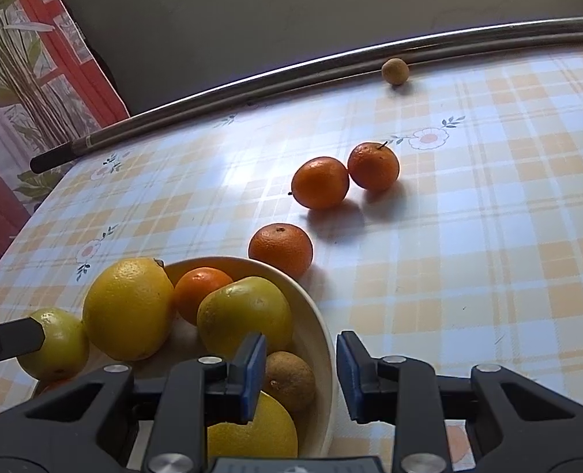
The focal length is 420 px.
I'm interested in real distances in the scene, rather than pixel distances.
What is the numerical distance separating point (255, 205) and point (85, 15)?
64.01 inches

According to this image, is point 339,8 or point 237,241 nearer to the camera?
point 237,241

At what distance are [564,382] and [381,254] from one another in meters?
0.129

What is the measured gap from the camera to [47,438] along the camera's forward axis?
5.6 centimetres

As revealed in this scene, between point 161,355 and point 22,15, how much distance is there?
0.937m

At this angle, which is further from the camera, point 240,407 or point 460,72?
point 460,72

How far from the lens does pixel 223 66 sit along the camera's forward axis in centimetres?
152.4

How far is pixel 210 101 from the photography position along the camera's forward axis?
0.505 m

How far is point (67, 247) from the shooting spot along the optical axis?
1.332 ft

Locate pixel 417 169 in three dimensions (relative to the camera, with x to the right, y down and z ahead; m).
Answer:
(0.089, -0.048, 0.293)

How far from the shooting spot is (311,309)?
0.658 ft

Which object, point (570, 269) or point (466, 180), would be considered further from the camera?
point (466, 180)

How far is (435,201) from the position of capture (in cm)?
26.2

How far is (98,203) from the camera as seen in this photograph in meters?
0.450

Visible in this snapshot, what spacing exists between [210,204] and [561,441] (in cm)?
32.8

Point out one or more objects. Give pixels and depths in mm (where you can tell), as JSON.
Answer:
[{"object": "checked tablecloth", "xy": [558, 258], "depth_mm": 196}, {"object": "large yellow grapefruit", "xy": [127, 307], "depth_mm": 222}, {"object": "cream bowl", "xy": [326, 356]}, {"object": "tangerine", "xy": [280, 250], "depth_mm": 242}, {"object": "metal pole", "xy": [472, 36], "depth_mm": 380}, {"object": "small brown kiwi", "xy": [293, 379]}]

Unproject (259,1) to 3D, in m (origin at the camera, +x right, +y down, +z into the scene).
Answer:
(-0.112, -0.805, 1.318)

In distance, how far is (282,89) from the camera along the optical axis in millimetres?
472
